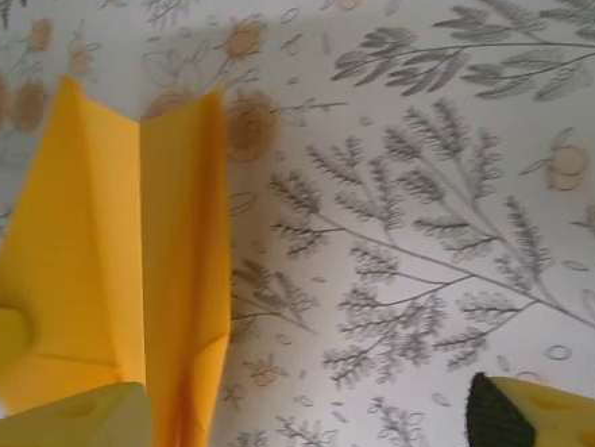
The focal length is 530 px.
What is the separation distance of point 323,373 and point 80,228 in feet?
0.325

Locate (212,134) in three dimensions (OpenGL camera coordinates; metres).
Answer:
(-0.034, 0.036, -0.210)

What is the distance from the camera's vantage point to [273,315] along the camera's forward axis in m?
0.205

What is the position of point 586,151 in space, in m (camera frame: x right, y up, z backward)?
(0.087, 0.021, -0.155)

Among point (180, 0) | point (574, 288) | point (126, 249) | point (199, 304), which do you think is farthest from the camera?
point (180, 0)

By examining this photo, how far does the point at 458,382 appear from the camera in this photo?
170 millimetres

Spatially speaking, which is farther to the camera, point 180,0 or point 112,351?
point 180,0

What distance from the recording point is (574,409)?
0.248 ft

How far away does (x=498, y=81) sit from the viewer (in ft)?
0.551

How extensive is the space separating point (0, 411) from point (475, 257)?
0.852 ft

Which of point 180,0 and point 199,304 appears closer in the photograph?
point 199,304

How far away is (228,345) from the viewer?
0.704 ft

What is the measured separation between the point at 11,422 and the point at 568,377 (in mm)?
145

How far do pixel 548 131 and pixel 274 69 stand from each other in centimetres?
10.6

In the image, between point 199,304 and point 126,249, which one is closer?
point 126,249

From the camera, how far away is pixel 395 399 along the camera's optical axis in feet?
0.590

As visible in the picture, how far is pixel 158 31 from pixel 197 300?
0.130 m

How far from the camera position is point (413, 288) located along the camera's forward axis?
17.9 cm

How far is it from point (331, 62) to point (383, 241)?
71 millimetres

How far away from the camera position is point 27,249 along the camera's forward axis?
0.571 ft

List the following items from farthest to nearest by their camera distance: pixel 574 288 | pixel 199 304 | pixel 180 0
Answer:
pixel 180 0 → pixel 199 304 → pixel 574 288

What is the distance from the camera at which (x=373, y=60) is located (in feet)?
0.623

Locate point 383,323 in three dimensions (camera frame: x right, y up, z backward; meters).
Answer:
(0.030, -0.034, -0.183)
